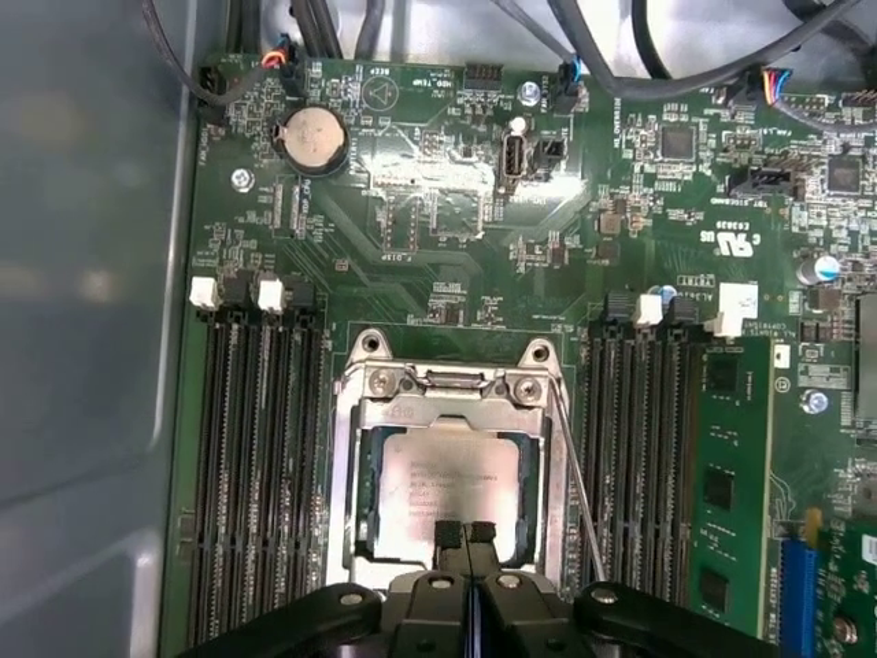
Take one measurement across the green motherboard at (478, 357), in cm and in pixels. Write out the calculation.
Real size: about 22.5 cm
Edges: (184, 357), (861, 357)
Size in pixels = 861 - 184 = 677 px
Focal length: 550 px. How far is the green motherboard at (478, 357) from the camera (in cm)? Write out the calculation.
Depth = focal length * real size / size in pixels = 550 * 22.5 / 677 = 18.3 cm
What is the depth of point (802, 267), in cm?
18.1
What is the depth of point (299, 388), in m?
0.18
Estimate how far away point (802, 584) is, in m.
0.17
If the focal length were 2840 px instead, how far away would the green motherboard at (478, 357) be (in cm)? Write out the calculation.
Depth = focal length * real size / size in pixels = 2840 * 22.5 / 677 = 94.4 cm
